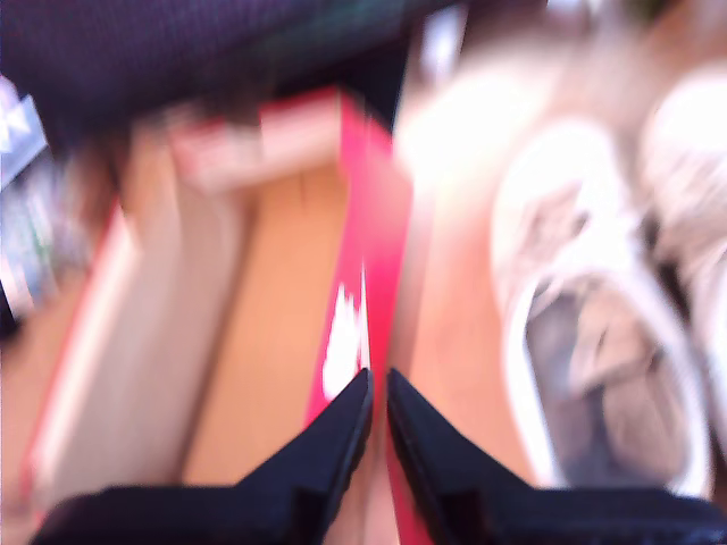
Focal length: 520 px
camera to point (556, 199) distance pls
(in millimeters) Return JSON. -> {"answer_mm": 369}
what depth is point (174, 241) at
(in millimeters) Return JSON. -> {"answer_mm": 476}
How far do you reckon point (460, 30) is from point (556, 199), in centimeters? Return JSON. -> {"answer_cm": 20.8}
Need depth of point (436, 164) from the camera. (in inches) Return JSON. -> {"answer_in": 17.5}
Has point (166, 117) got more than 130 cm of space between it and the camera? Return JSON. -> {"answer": false}
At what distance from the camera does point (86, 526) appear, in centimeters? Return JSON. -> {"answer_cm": 5.3}
